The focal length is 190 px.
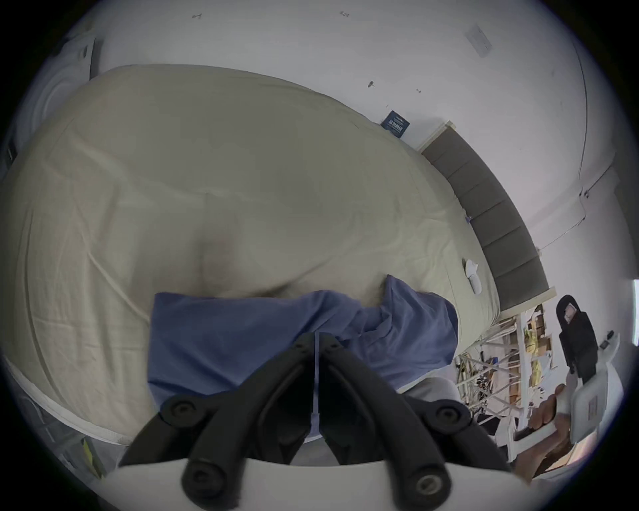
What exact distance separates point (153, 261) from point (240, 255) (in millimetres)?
98

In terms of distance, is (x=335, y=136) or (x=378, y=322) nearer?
(x=378, y=322)

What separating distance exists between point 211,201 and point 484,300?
88.5 centimetres

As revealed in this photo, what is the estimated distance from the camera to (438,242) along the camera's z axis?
489 millimetres

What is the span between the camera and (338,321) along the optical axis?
0.611 ft

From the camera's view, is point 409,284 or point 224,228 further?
point 409,284

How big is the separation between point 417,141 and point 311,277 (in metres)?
1.37

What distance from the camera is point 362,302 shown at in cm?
25.4

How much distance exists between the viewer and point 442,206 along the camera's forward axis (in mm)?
650

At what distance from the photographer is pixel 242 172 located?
0.805 ft

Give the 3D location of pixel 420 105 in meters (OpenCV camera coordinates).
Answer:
(0.625, -0.938, 0.809)

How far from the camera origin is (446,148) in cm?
88.1

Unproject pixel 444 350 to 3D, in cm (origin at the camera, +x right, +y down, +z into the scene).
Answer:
(22.1, 16.7, 25.9)

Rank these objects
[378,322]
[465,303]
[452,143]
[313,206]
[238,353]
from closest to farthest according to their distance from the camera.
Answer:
[238,353], [378,322], [313,206], [465,303], [452,143]

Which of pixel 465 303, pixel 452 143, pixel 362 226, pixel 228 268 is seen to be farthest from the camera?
pixel 452 143

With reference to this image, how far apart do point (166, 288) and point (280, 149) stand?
29.6 cm

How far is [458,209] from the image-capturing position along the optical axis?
738mm

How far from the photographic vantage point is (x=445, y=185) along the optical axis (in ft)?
2.73

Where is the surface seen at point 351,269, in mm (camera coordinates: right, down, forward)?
(46, 20, 270)

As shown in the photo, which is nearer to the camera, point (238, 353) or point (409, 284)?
point (238, 353)

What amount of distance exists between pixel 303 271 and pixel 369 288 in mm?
108

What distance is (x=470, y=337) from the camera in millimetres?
406

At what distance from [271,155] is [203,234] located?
194 mm
